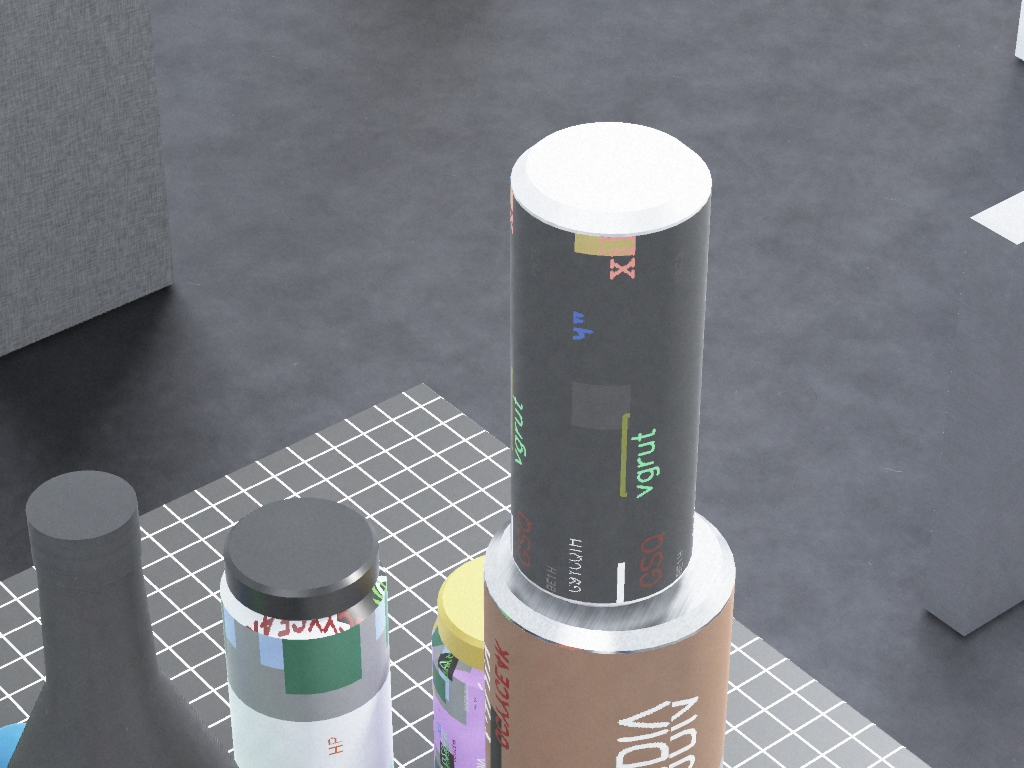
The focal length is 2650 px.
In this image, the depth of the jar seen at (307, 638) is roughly ninety-six centimetres.
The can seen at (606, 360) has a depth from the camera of seventy centimetres.
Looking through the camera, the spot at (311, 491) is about one hundred twenty centimetres away.
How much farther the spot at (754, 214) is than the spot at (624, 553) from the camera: two hundred twenty-seven centimetres.
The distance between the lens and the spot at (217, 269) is two hundred ninety-two centimetres.
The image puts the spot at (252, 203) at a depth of three hundred three centimetres.
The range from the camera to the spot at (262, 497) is one hundred twenty centimetres.
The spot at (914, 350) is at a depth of two hundred eighty centimetres.
